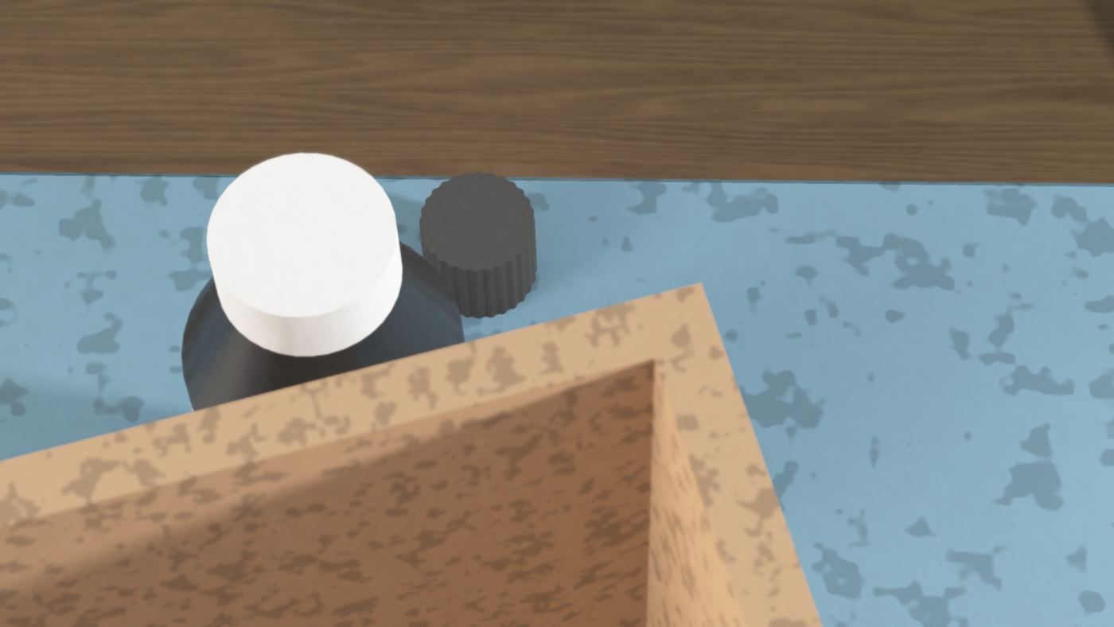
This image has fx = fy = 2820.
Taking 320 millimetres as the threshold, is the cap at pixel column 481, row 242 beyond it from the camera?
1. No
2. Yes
2.
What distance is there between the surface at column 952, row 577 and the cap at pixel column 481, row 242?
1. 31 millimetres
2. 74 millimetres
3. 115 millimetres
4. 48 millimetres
3.
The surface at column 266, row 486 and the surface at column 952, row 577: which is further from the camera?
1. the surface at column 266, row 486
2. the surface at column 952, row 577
2.
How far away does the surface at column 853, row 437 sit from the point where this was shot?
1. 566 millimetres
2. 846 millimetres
1.
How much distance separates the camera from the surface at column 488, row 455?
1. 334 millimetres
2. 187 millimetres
1.
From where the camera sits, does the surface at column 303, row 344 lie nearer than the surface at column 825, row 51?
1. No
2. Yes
2.
